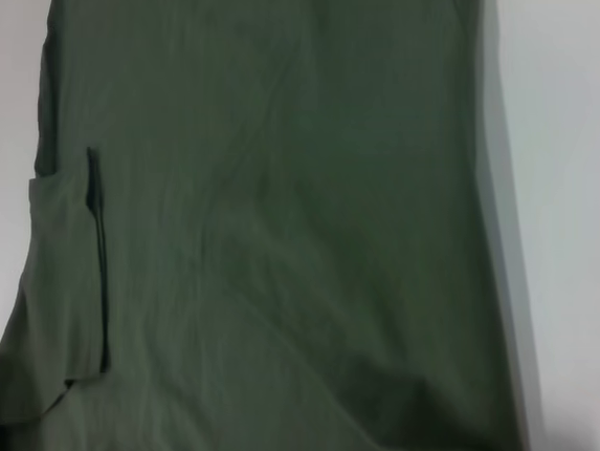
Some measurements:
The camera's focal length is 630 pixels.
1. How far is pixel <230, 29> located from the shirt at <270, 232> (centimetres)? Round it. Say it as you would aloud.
Thirteen centimetres
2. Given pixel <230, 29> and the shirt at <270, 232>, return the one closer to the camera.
The shirt at <270, 232>
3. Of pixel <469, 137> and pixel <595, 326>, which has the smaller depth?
Pixel <595, 326>
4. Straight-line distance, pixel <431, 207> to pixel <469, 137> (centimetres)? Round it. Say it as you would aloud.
Three centimetres
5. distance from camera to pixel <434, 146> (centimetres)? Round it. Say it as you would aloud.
Twenty-five centimetres
